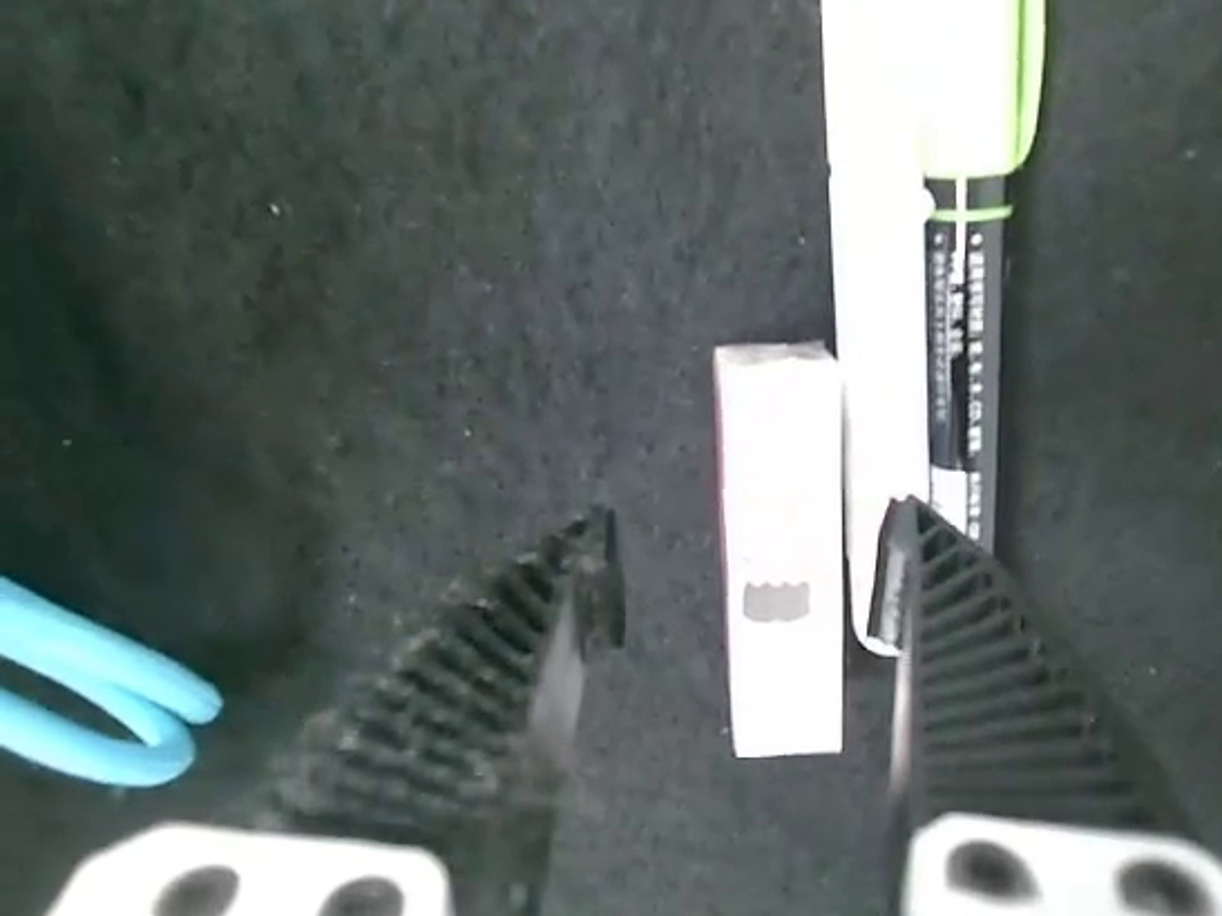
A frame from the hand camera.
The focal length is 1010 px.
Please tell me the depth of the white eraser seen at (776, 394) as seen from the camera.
5.3 inches.
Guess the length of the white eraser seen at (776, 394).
2.4 inches.
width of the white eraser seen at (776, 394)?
0.7 inches.
